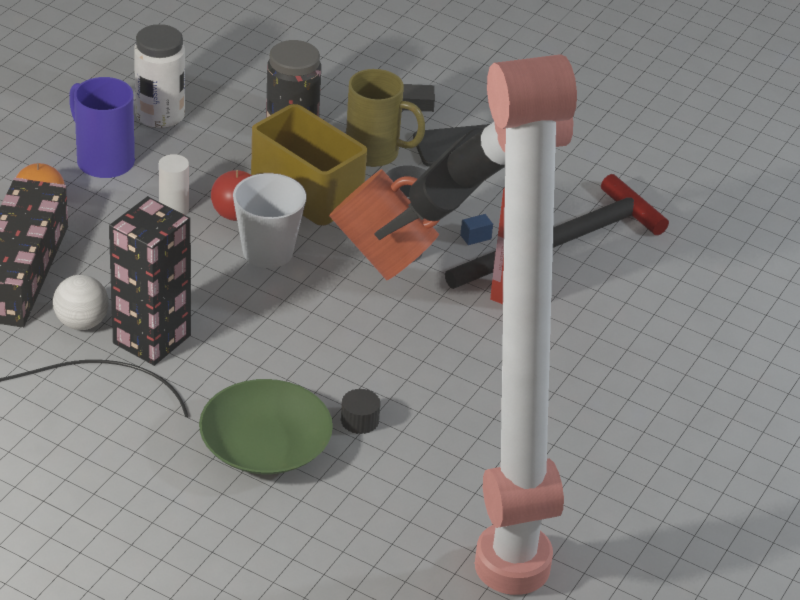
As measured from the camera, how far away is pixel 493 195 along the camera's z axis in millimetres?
2861

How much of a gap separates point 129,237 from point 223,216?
0.318 m

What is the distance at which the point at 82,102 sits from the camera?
282.6 cm

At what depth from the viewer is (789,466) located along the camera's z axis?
251.0cm

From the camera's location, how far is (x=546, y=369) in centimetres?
220.0

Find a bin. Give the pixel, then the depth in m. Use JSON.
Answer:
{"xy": [309, 158], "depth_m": 2.874}

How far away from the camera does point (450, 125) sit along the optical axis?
2.973 metres

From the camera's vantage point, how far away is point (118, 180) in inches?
111.63

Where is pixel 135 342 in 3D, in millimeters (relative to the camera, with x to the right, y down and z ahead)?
(-315, 51, 2567)

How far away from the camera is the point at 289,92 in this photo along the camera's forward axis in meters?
2.876

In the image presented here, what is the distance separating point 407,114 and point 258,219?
0.412 metres

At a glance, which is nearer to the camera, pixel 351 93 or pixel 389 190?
pixel 389 190

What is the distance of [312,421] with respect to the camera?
8.195 ft

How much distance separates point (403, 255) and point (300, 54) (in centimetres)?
42.6

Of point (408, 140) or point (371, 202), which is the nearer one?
point (371, 202)

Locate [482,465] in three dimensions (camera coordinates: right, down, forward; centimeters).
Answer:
(9.5, 19.1, 248.0)

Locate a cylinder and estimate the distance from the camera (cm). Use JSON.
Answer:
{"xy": [174, 182], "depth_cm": 274.4}

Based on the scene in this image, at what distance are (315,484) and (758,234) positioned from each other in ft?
2.463
